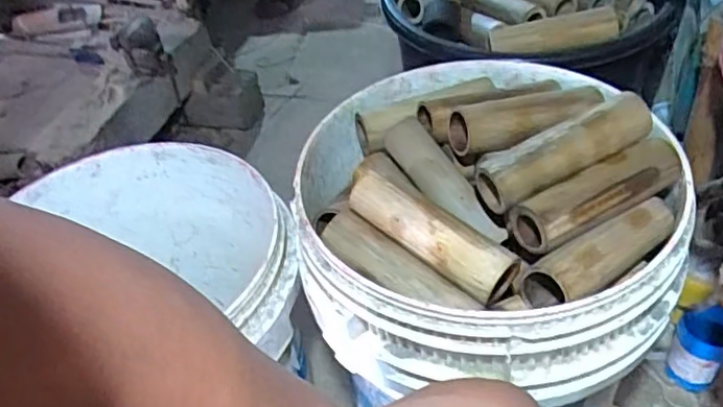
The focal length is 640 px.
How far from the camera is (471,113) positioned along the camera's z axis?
704 millimetres

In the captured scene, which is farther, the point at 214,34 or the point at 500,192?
the point at 214,34

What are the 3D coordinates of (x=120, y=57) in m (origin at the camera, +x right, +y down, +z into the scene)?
(-0.535, -0.324, 1.423)

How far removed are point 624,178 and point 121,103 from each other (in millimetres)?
1172

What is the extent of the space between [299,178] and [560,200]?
0.904 ft

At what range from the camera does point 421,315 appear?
22.38 inches

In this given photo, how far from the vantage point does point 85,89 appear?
150.1 cm

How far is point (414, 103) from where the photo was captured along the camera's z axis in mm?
786

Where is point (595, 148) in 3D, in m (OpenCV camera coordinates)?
(0.229, -0.054, 0.629)

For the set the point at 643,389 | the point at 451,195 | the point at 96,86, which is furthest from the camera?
the point at 96,86

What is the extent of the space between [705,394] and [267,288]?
801 mm

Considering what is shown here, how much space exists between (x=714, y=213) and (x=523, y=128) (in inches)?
24.75

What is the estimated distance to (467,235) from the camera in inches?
24.05

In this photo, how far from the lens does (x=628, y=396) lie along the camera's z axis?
42.23 inches

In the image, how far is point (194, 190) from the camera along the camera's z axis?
93.3 centimetres

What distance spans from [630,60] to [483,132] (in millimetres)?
338

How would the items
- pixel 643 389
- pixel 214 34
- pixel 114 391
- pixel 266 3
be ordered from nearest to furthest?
pixel 114 391
pixel 643 389
pixel 214 34
pixel 266 3

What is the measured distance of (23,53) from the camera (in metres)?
1.690

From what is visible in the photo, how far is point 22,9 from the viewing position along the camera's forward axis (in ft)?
6.095

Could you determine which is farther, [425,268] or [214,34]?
[214,34]

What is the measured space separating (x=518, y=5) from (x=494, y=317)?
24.02 inches

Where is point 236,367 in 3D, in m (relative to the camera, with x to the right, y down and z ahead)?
(-0.061, 0.081, 0.314)

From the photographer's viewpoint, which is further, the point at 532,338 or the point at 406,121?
the point at 406,121
